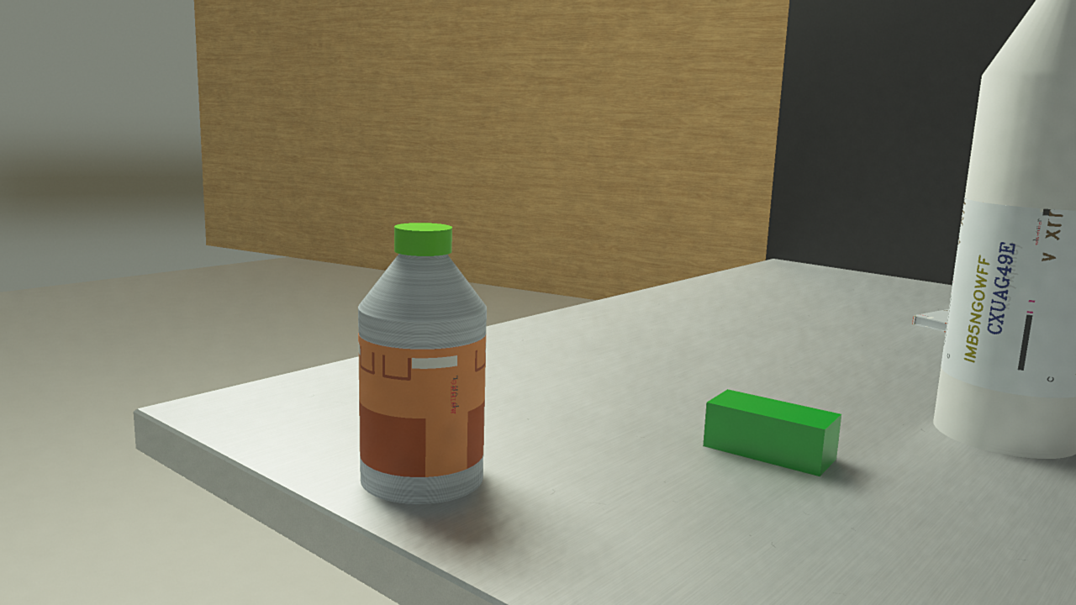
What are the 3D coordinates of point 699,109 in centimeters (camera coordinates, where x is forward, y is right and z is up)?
(419.5, 77.5, 92.4)

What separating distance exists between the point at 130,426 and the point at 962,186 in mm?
2425

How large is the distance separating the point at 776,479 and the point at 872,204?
0.761 m

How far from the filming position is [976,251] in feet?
1.806

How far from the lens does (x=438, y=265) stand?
0.450 metres

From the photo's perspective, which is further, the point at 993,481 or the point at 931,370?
the point at 931,370

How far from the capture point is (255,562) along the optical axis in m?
1.912

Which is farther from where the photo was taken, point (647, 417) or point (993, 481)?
point (647, 417)

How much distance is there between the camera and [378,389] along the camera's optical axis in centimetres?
44.8

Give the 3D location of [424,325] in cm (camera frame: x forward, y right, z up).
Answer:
(43.5, -5.6, -1.1)

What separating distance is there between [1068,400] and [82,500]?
223.2 cm

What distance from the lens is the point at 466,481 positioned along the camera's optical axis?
0.466 metres

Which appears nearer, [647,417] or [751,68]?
[647,417]

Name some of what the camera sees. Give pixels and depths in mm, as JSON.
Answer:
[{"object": "bottle", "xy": [422, 374], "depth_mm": 440}]

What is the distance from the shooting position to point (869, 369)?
72.7cm

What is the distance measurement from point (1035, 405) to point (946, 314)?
1.236ft

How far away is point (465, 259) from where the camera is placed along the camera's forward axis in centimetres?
496.1

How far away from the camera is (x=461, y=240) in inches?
194.85
